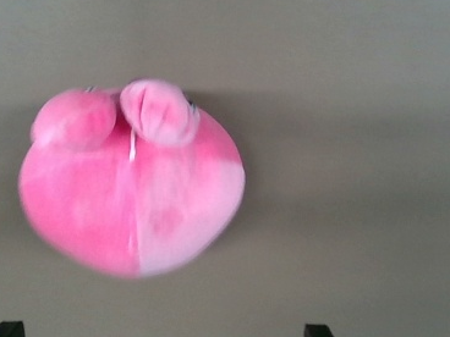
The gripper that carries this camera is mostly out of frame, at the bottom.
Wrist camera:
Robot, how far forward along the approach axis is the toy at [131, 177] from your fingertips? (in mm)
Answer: Roughly 179 millimetres
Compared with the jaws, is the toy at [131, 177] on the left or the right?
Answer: Left
